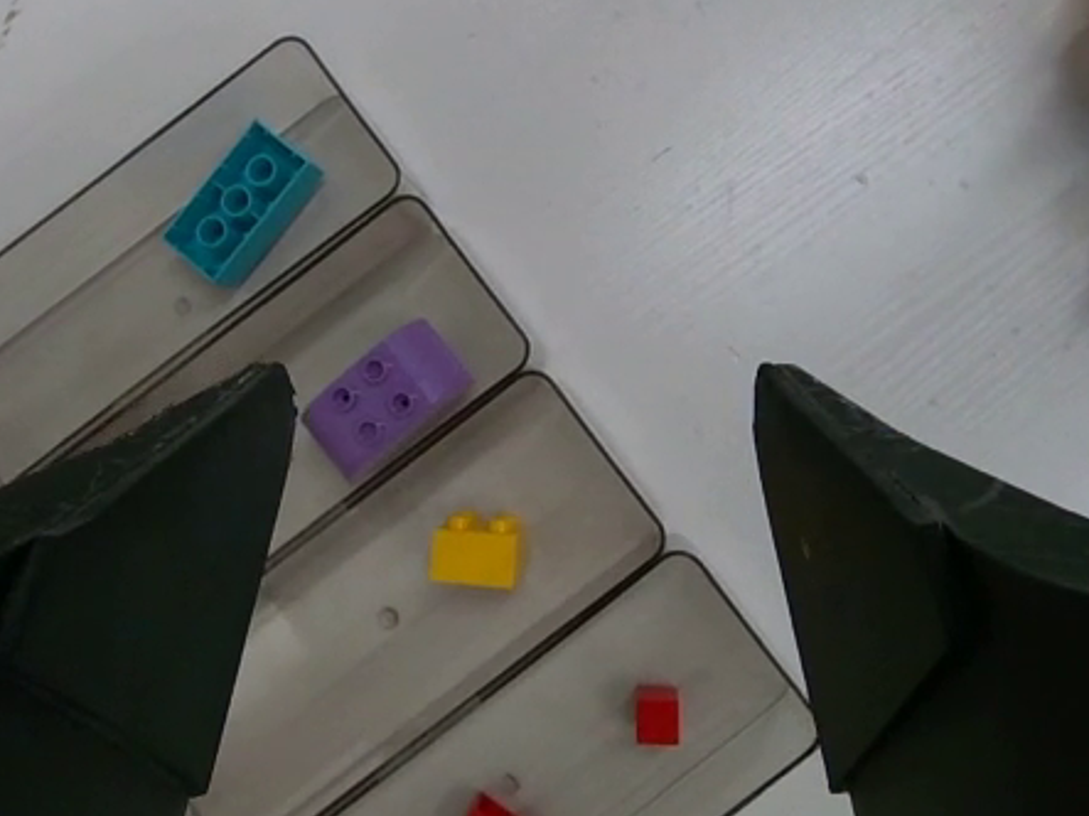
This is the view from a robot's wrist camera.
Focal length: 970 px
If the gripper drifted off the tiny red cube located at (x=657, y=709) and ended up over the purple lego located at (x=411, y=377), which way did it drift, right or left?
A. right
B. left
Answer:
B
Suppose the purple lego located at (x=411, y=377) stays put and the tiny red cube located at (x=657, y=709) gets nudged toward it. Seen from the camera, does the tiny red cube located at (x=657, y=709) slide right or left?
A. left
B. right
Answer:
A
